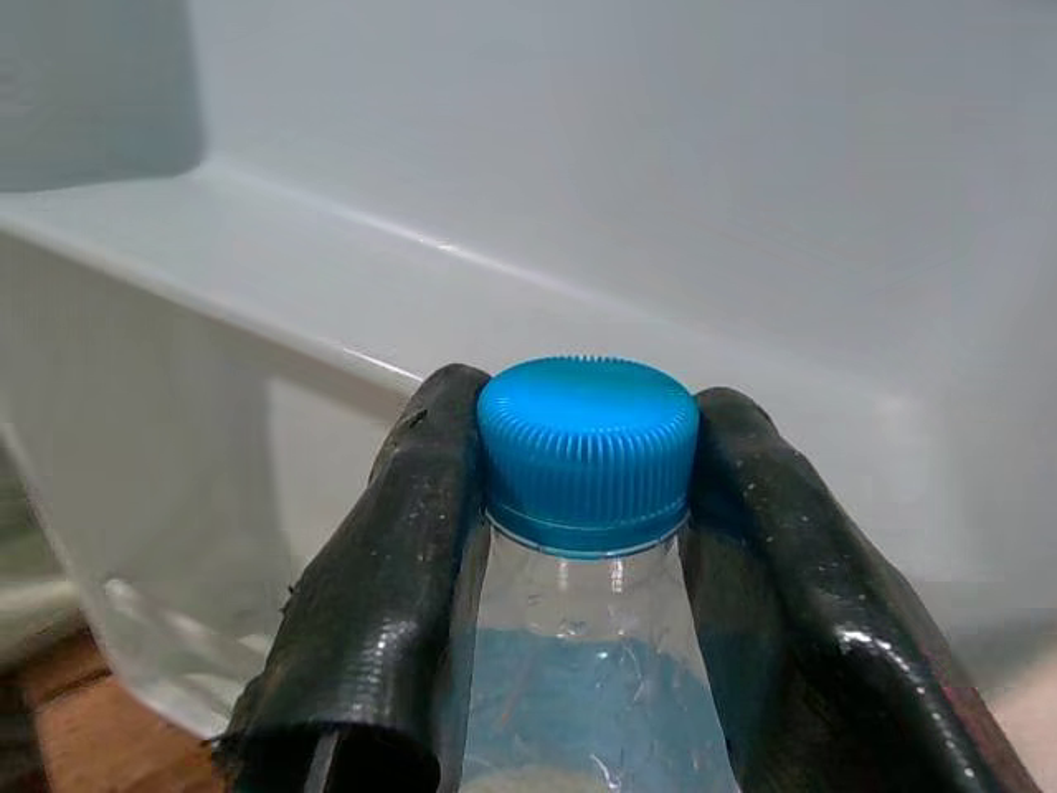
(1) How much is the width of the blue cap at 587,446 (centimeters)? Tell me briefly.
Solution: The width across the blue cap at 587,446 works out to 2.6 cm.
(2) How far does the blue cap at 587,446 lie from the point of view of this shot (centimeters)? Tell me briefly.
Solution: The range from the camera to the blue cap at 587,446 is 7.6 cm.
